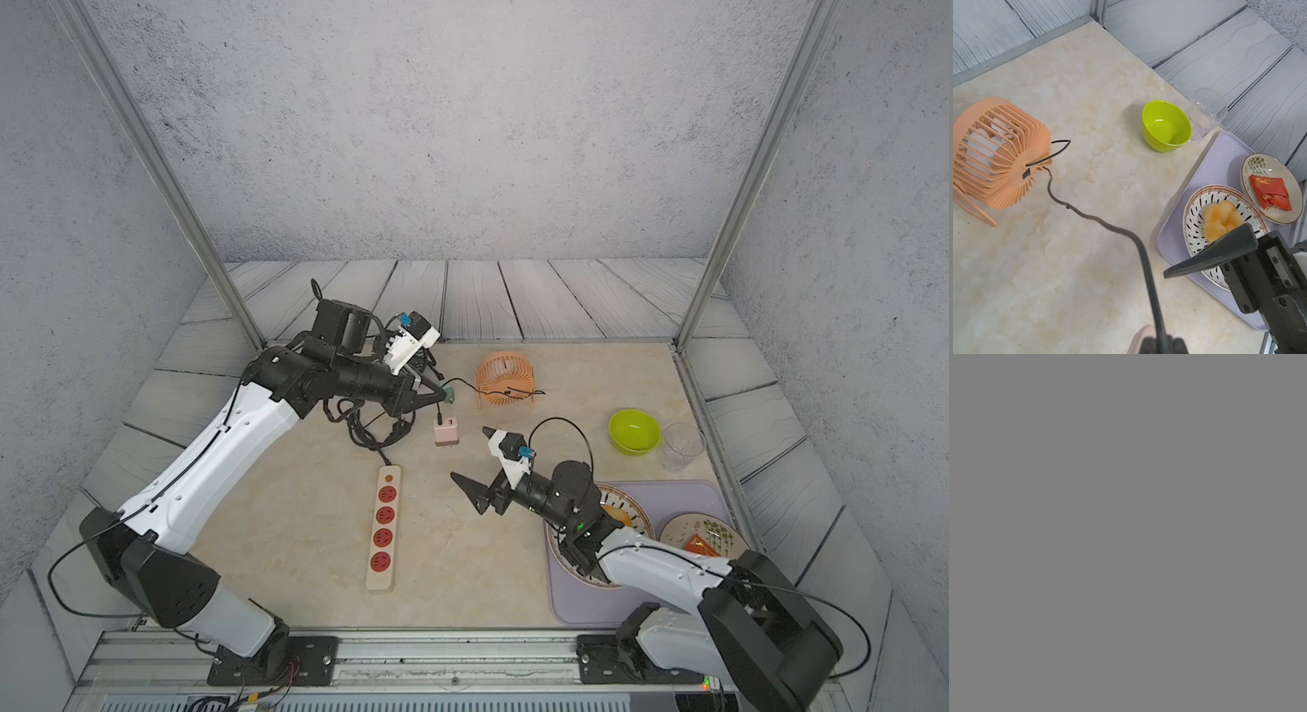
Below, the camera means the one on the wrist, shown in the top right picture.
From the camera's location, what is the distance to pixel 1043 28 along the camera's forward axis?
0.622m

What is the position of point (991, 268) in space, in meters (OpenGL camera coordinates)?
(-0.190, -0.121, -0.359)

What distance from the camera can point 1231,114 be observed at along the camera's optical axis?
0.687 meters

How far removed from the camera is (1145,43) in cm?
69.9

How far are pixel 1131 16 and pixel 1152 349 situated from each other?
2.421 ft

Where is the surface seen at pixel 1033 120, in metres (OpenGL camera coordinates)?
(-0.120, 0.065, -0.340)

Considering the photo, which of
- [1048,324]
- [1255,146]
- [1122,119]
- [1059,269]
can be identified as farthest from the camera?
[1255,146]

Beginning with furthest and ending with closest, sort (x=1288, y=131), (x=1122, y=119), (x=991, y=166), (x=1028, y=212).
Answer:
(x=1288, y=131) > (x=1122, y=119) > (x=1028, y=212) > (x=991, y=166)

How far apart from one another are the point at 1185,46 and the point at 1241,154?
0.951ft

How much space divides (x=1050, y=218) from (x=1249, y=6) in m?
0.568

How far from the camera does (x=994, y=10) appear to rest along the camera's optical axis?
50.6 cm

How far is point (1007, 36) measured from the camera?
0.556 m

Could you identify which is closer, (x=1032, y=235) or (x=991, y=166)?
(x=991, y=166)

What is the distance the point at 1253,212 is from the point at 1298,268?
1.105ft

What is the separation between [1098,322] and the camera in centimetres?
36.0

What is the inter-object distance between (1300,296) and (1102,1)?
2.434ft

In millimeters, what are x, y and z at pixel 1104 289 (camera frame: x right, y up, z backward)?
(-38, -165, -384)

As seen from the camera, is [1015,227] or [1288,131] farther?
[1288,131]

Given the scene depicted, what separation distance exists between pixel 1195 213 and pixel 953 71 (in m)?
0.507

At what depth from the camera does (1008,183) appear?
33.7cm

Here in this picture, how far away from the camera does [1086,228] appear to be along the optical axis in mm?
423

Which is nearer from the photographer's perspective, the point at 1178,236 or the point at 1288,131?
the point at 1178,236

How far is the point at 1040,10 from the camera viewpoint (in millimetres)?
593
